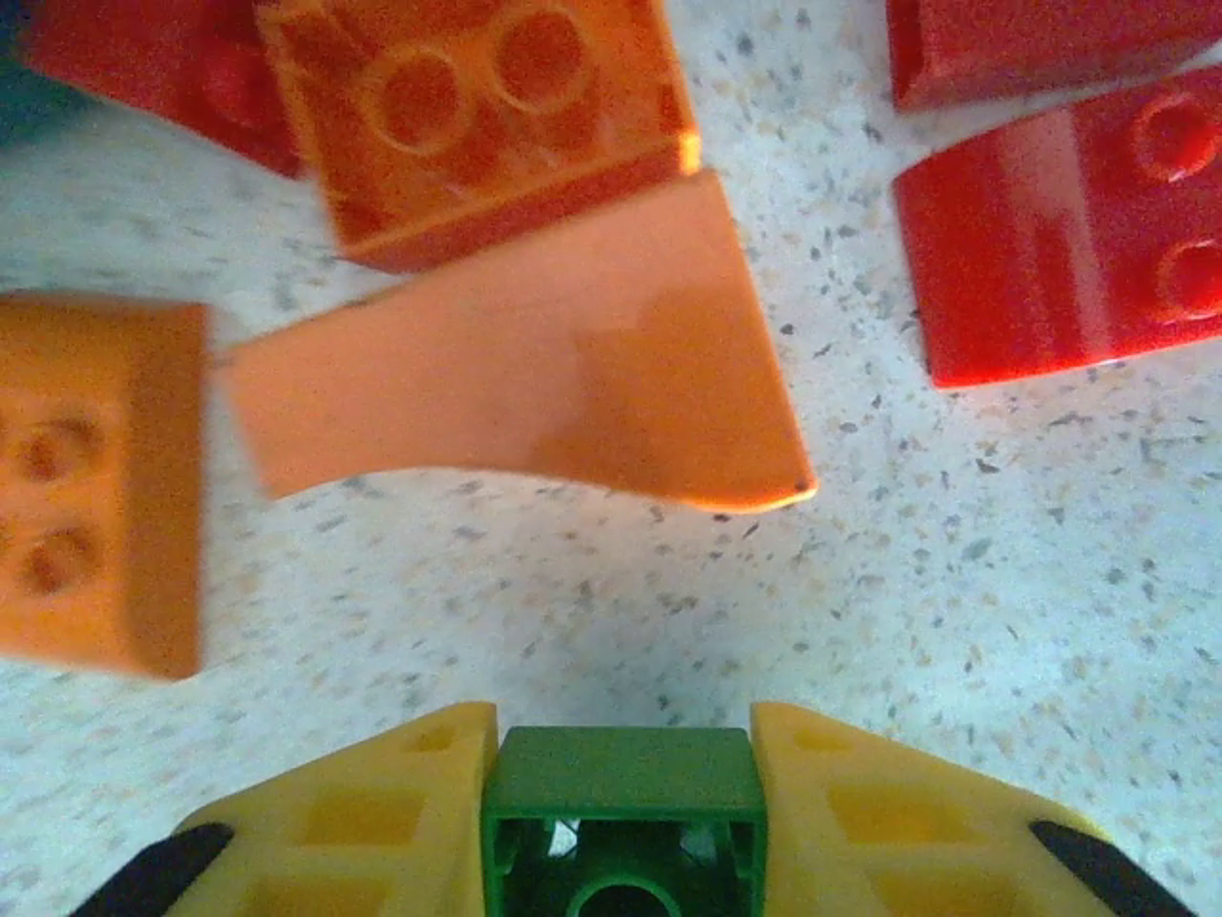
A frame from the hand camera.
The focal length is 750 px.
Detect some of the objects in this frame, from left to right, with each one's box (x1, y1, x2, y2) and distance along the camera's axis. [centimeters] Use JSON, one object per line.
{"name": "orange plastic piece", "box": [0, 292, 206, 678], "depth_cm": 10.5}
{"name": "red toy brick", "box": [21, 0, 300, 176], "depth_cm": 8.9}
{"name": "orange plastic piece", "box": [225, 172, 815, 512], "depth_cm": 8.4}
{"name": "orange plastic piece", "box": [260, 0, 699, 271], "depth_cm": 9.4}
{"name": "red toy brick", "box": [895, 67, 1222, 388], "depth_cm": 8.9}

